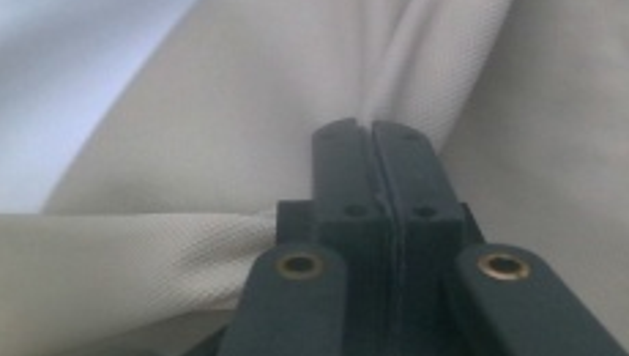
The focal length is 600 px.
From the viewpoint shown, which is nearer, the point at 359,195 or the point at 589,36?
the point at 359,195

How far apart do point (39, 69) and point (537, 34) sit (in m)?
0.204

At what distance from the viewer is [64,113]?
0.237 m

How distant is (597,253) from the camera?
0.472 ft

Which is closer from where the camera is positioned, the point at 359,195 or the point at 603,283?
the point at 359,195

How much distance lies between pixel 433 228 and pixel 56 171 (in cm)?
18.1

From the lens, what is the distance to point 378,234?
82 mm

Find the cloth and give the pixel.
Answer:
(496,12)

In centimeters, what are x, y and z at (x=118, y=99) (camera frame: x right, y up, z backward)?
(-7.2, 2.9, -21.6)

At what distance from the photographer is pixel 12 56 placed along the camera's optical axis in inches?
10.54

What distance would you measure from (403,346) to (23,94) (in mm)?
224

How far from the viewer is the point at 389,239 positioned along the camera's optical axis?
8.2 centimetres

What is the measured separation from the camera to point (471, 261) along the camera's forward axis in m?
0.074

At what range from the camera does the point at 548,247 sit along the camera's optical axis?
0.151 meters

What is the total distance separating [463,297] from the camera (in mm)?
70

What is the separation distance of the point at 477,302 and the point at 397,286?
1.7 cm

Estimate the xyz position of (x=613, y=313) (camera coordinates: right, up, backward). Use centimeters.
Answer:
(6.5, -2.9, -13.1)
